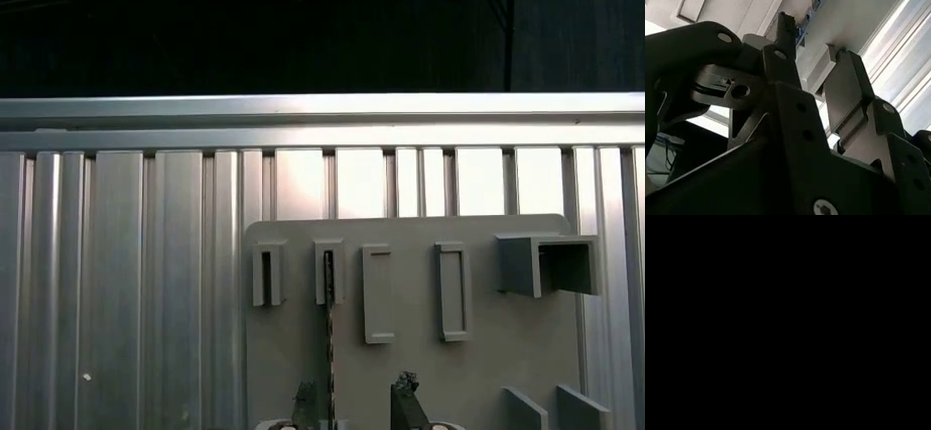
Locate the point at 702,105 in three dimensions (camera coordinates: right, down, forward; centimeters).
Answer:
(-2.9, -0.1, 11.3)

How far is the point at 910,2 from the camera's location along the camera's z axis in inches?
9.22

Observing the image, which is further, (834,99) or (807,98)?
(834,99)

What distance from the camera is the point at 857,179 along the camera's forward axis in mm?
87

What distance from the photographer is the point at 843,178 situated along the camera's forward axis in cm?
8.1

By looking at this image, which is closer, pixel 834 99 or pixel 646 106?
pixel 646 106

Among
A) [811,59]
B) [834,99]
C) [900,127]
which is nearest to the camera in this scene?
[900,127]

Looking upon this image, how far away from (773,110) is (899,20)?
187 mm

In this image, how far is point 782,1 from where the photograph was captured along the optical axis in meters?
0.232

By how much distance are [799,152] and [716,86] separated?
0.149 ft

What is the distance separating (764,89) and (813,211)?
0.153 ft

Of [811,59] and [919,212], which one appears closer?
[919,212]

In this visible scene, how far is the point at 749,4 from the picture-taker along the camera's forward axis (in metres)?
0.233

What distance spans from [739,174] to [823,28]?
18.8 cm

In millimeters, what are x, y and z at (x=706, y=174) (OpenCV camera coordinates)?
(-17, 14, 71)

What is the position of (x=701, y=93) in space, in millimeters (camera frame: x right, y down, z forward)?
(-29, -5, 112)

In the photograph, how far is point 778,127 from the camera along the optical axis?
0.085 meters

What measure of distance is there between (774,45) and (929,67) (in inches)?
7.42

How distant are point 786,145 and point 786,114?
11 millimetres

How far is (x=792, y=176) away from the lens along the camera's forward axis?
0.238 ft

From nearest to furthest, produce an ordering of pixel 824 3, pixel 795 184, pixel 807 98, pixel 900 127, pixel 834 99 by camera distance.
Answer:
pixel 795 184, pixel 807 98, pixel 900 127, pixel 834 99, pixel 824 3

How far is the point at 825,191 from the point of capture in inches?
2.89

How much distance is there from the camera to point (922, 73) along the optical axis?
270 millimetres
